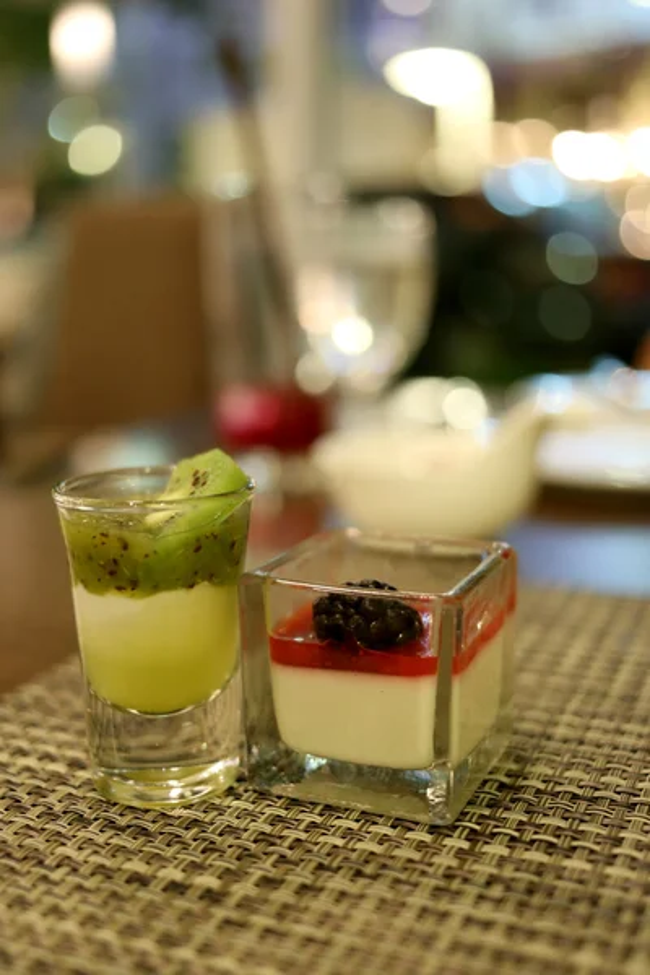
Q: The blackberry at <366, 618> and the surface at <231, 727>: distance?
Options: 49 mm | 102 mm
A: 49 mm
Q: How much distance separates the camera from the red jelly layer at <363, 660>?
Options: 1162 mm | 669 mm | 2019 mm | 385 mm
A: 385 mm
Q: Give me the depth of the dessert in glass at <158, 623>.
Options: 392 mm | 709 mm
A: 392 mm
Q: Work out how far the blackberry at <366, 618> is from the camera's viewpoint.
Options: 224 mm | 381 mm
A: 381 mm
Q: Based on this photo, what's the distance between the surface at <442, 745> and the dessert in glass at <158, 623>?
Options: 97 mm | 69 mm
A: 69 mm
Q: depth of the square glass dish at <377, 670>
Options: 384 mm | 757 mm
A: 384 mm
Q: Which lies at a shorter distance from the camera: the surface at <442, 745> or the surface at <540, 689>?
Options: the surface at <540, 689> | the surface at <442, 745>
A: the surface at <442, 745>
